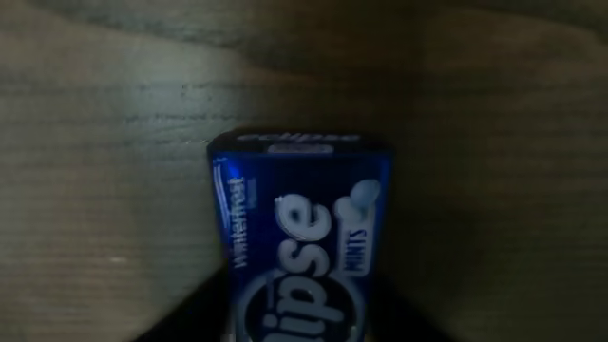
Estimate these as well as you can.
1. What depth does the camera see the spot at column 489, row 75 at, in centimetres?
8.0 centimetres.
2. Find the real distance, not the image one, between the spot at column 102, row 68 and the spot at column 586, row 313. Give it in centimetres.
16.6 centimetres.
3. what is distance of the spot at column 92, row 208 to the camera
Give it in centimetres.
9.0 centimetres.
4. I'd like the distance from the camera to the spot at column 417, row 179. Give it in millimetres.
89 millimetres.
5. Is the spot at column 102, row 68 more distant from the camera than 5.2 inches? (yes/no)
No.
